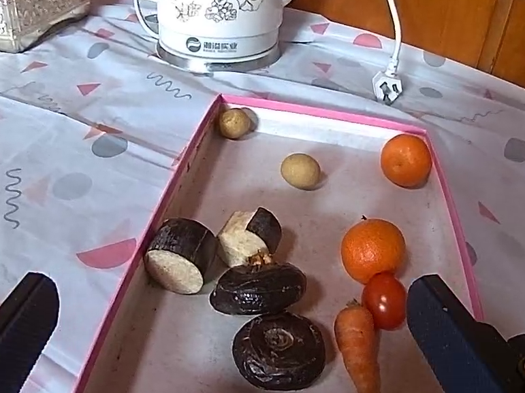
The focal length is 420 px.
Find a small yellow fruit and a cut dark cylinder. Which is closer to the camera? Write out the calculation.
Small yellow fruit: pixel (301, 171), depth ≈ 30.0 cm
Cut dark cylinder: pixel (180, 253), depth ≈ 20.8 cm
Comparison: 20.8 < 30.0
Closer to the camera: cut dark cylinder
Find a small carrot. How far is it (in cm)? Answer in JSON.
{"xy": [354, 327], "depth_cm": 19.1}
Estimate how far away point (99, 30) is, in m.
0.56
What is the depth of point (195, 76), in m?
0.45
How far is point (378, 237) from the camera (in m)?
0.22
